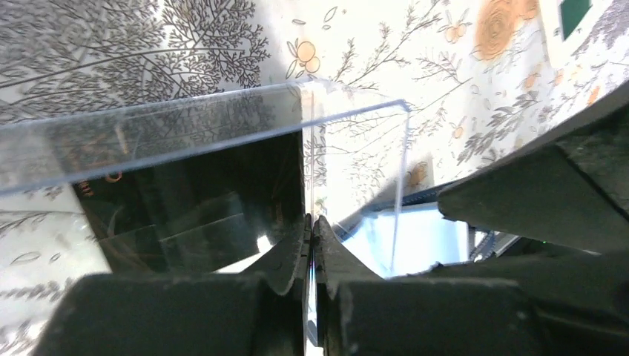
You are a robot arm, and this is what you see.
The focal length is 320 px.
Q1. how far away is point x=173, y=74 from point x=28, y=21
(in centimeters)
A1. Around 4.6 cm.

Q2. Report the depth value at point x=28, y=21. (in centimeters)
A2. 10.6 cm, roughly.

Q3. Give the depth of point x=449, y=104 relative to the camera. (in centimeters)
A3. 23.1 cm from the camera.

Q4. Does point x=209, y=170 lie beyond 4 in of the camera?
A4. Yes

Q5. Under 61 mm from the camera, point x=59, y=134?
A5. No

